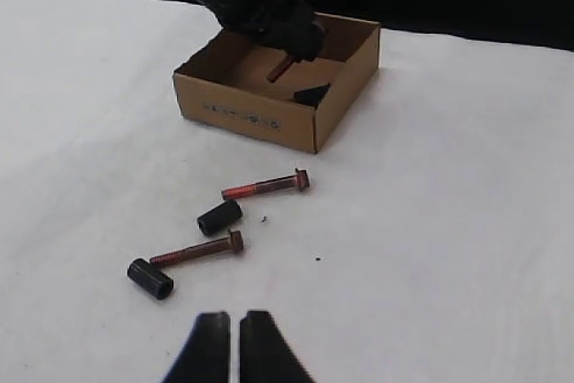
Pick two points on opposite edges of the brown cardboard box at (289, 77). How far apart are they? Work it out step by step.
Physical size ≈ 16.8 cm
Opposite edges: (189, 60), (360, 90)
Apparent size = √((360 − 189)² + (90 − 60)²) = 174 px
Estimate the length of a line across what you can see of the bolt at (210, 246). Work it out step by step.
Physical size ≈ 6.9 cm
Opposite edges: (155, 256), (242, 241)
Apparent size = √((242 − 155)² + (256 − 241)²) = 88 px
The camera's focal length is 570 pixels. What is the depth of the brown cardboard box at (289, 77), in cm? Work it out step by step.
Distance from the camera = focal length × physical size / apparent size = 570 × 16.8 / 174 = 55.0 cm
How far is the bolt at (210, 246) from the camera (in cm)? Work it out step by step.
Distance from the camera = focal length × physical size / apparent size = 570 × 6.9 / 88 = 44.7 cm
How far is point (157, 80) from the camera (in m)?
0.628
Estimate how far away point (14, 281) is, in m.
0.454
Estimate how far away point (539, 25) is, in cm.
61.9
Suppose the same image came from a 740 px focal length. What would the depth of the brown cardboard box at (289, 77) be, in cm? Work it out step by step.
Distance from the camera = focal length × physical size / apparent size = 740 × 16.8 / 174 = 71.4 cm
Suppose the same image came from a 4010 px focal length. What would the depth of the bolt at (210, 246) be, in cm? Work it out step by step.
Distance from the camera = focal length × physical size / apparent size = 4010 × 6.9 / 88 = 314.4 cm
